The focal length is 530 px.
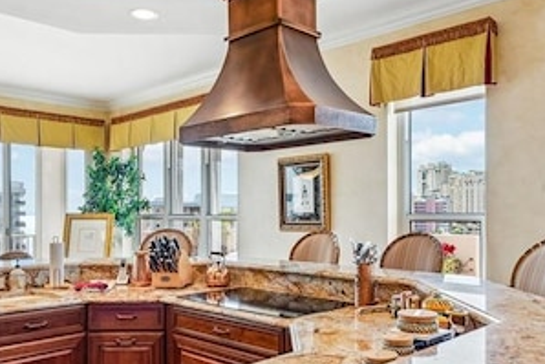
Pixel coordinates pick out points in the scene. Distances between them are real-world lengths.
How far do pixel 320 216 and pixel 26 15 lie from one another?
9.01ft

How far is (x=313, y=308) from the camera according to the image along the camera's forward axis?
108 inches

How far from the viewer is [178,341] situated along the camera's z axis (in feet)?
9.87

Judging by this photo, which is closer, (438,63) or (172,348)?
(172,348)

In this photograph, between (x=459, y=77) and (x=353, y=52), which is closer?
(x=459, y=77)

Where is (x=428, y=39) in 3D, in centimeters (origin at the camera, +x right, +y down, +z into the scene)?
(117, -106, 398)

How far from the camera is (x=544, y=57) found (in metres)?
3.47

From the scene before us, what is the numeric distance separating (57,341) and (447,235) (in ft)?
9.27

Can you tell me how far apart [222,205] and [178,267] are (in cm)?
268

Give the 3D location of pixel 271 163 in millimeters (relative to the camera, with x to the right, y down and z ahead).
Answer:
(0, -172, 5316)

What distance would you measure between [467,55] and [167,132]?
3.87 meters

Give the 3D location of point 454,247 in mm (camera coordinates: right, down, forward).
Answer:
(1398, 510, 3990)

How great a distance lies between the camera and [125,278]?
12.1ft

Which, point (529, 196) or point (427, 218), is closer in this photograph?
point (529, 196)

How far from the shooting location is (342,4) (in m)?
4.10

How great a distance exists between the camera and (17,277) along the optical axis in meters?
3.40

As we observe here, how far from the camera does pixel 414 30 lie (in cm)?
416

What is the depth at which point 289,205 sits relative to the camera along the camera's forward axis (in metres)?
5.07

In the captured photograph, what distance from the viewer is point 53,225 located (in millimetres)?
7532

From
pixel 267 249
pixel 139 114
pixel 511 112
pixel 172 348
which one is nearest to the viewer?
pixel 172 348

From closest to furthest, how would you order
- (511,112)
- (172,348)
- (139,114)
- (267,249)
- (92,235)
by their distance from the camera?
(172,348) < (511,112) < (92,235) < (267,249) < (139,114)

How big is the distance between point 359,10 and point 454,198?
1651 mm

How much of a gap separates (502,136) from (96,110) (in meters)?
5.73
